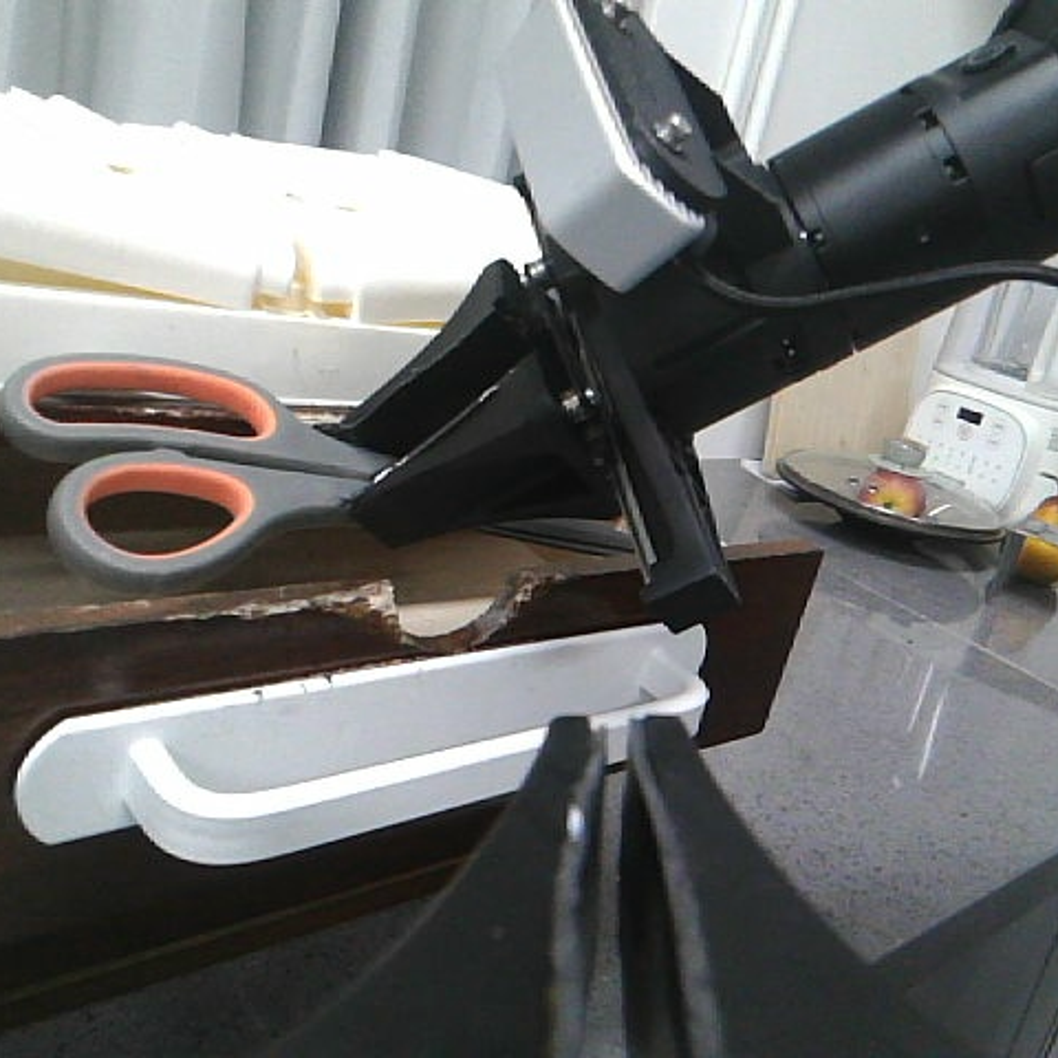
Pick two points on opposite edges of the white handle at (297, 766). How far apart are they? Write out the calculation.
Real size: about 18.0 cm
Edge pixels: (20, 813), (705, 698)
Size in pixels = sqrt((705 - 20)^2 + (813 - 698)^2) = 695 px
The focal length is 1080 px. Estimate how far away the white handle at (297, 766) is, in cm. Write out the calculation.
Distance = focal length * real size / size in pixels = 1080 * 18.0 / 695 = 28.0 cm
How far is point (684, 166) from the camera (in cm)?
22.6
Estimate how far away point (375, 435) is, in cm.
32.4
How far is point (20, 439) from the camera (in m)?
0.270
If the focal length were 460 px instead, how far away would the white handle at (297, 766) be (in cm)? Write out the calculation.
Distance = focal length * real size / size in pixels = 460 * 18.0 / 695 = 11.9 cm
